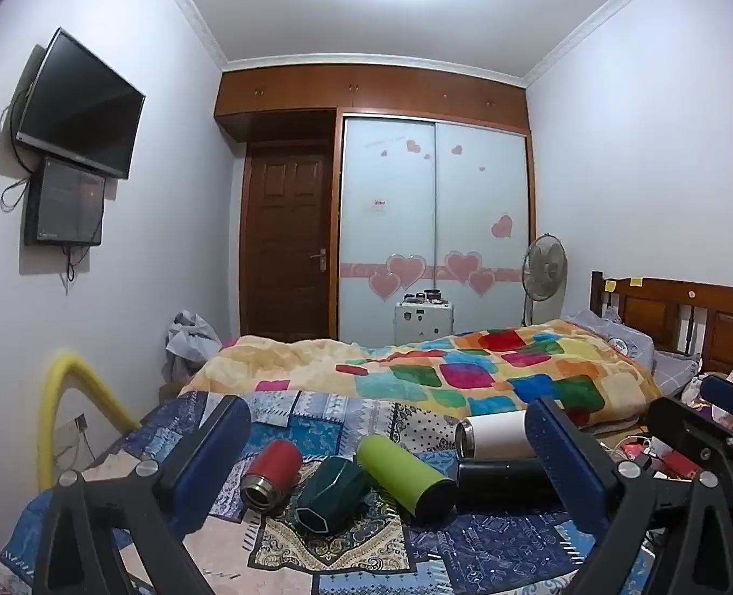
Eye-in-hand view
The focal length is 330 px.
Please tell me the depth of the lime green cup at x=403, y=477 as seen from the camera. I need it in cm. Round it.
37 cm.
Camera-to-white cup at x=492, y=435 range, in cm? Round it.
44 cm.
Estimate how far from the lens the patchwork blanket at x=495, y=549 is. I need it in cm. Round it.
27 cm.
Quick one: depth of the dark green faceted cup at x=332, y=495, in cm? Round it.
33 cm.
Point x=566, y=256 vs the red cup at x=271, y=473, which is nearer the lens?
The red cup at x=271, y=473.
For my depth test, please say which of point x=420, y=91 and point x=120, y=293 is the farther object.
Point x=420, y=91.
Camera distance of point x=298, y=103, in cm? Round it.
219 cm.
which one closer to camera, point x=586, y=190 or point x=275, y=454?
Point x=275, y=454.
